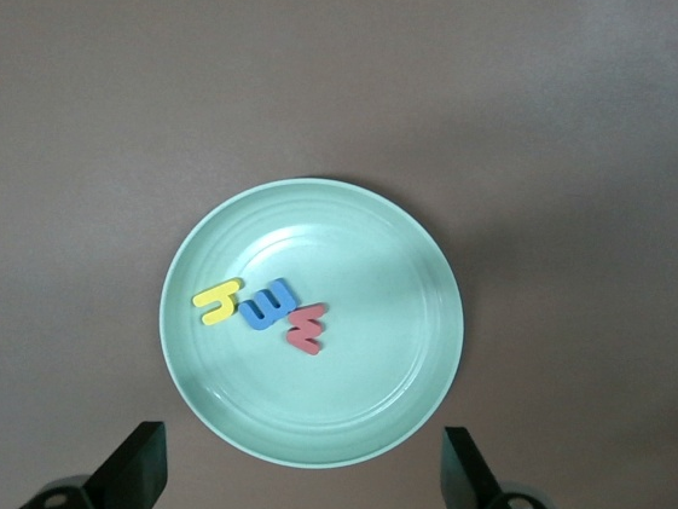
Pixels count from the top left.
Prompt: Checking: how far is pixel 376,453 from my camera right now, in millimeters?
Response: 313

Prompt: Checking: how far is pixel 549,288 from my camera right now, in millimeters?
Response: 320

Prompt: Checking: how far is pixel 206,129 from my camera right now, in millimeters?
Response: 311

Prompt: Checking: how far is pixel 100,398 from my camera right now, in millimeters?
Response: 345

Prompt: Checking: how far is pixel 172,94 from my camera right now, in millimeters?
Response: 307

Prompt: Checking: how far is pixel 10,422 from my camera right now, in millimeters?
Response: 351

